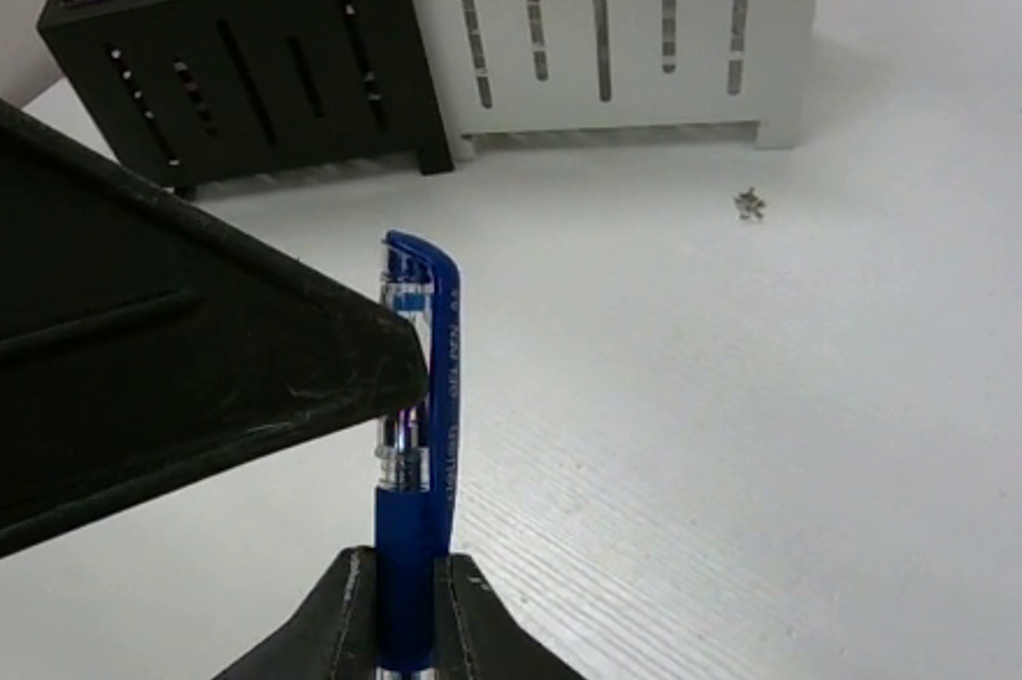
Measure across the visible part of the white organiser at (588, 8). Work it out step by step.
Physical size ≈ 17.9 cm
Edges: (421, 22), (811, 22)
Apparent size = 811 - 421 = 390 px
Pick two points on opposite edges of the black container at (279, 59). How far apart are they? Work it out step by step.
Physical size ≈ 18.5 cm
Edges: (50, 48), (417, 27)
Apparent size = √((417 - 50)² + (48 - 27)²) = 368 px
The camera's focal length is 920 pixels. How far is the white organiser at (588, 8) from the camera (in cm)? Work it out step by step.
Distance = focal length × physical size / apparent size = 920 × 17.9 / 390 = 42.2 cm
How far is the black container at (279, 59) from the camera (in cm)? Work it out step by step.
Distance = focal length × physical size / apparent size = 920 × 18.5 / 368 = 46.2 cm
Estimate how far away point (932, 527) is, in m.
0.35
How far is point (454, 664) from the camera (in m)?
0.10
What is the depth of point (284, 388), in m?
0.13
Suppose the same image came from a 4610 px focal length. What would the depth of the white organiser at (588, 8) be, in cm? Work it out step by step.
Distance = focal length × physical size / apparent size = 4610 × 17.9 / 390 = 211.6 cm
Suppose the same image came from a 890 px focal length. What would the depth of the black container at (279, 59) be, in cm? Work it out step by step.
Distance = focal length × physical size / apparent size = 890 × 18.5 / 368 = 44.7 cm
